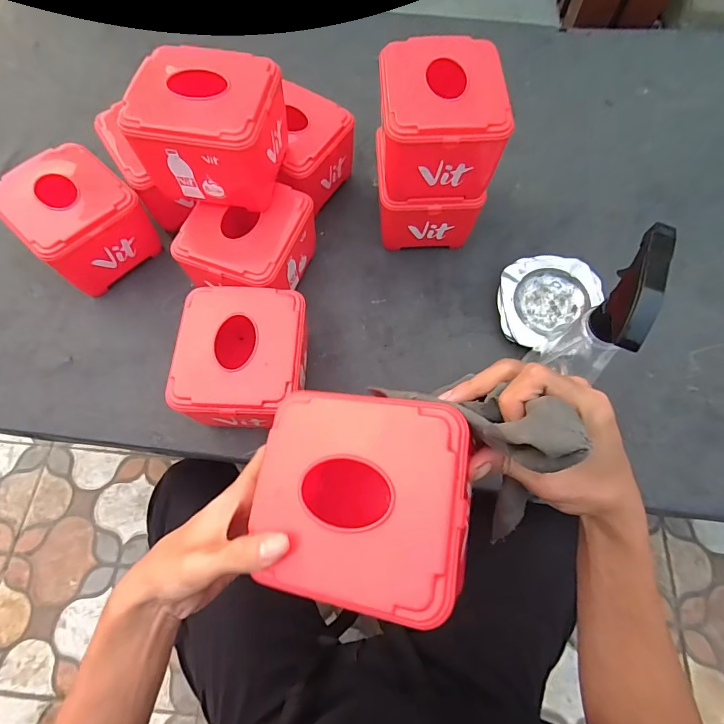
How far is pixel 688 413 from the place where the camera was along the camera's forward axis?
46.4 centimetres

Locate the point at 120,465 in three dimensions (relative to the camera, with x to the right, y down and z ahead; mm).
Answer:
(-470, 202, 824)

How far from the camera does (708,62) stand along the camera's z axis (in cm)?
65.3

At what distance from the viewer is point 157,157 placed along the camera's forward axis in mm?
394

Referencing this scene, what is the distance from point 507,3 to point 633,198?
2.579 ft

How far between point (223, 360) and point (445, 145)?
281 millimetres

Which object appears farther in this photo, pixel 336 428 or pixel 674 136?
pixel 674 136

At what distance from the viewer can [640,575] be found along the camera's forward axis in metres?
0.281

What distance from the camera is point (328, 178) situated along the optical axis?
52.9 centimetres

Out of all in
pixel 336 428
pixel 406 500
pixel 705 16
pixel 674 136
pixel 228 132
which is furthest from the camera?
pixel 705 16

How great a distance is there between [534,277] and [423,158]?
0.204m

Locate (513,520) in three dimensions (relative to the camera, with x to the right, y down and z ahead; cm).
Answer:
(10.7, 11.3, 29.9)

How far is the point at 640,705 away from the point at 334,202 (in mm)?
578

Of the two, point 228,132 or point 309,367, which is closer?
point 228,132

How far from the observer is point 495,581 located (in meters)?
0.482

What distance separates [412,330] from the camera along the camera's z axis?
50.0 centimetres

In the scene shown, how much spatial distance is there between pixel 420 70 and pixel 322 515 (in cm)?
39.5

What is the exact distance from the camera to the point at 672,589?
0.757 meters

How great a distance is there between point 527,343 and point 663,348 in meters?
0.159

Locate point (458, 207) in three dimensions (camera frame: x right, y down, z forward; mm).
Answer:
(107, -172, 469)

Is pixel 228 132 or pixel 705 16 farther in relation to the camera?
pixel 705 16

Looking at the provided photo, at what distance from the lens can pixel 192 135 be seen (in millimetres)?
361

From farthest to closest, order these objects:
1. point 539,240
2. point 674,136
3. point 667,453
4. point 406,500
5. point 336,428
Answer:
1. point 674,136
2. point 539,240
3. point 667,453
4. point 336,428
5. point 406,500
